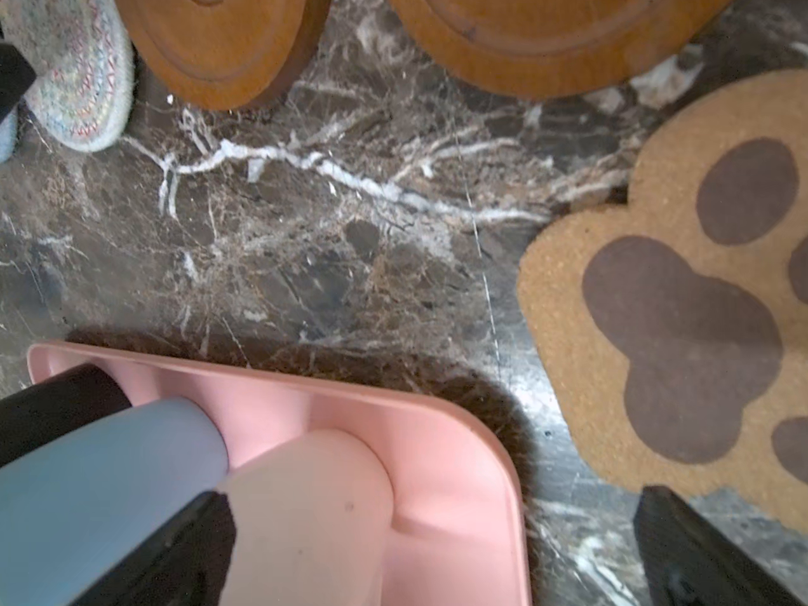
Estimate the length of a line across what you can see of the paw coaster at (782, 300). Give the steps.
Real size ~ 11.4 cm
Edge pixels: (781, 72), (781, 521)
Size in the image = 521 - 72 = 449 px
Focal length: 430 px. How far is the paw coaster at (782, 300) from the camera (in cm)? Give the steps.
Depth = focal length * real size / size in the image = 430 * 11.4 / 449 = 10.9 cm
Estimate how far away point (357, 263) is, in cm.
17.3
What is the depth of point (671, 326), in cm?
12.3
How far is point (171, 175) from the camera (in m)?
0.210
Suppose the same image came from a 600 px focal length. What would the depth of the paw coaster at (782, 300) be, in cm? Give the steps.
Depth = focal length * real size / size in the image = 600 * 11.4 / 449 = 15.2 cm
